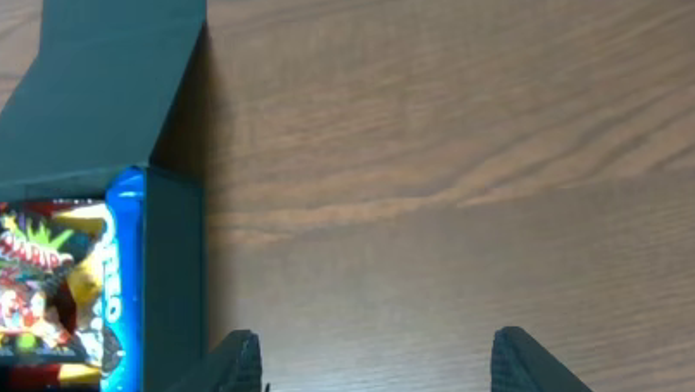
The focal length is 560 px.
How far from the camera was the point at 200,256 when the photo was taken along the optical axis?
1.621ft

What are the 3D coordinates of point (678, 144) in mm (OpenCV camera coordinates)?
(240, -37, 393)

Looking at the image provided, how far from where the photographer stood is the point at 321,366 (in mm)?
451

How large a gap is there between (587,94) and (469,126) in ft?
0.303

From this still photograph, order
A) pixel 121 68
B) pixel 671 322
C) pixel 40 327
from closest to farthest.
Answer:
pixel 671 322 → pixel 40 327 → pixel 121 68

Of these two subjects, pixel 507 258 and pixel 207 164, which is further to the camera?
pixel 207 164

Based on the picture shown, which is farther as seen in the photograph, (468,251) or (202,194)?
(202,194)

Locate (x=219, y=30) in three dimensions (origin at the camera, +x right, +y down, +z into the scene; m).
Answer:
(-0.122, -0.159, 0.534)

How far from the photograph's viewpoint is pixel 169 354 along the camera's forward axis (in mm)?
441

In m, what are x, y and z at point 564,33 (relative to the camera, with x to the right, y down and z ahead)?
(0.173, -0.129, 0.431)

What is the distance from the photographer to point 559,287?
404 mm

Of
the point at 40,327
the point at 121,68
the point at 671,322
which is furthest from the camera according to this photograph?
the point at 121,68

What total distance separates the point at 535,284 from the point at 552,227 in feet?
0.144

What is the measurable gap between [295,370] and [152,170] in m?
0.195

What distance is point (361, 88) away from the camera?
18.82 inches

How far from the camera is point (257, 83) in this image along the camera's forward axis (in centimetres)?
51.1

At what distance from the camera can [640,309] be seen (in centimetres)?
38.5

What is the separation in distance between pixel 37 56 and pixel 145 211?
0.279 metres

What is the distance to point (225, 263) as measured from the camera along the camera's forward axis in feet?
1.612

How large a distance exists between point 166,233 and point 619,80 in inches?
14.65

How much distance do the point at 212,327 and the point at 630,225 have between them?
13.44 inches

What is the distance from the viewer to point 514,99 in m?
0.436
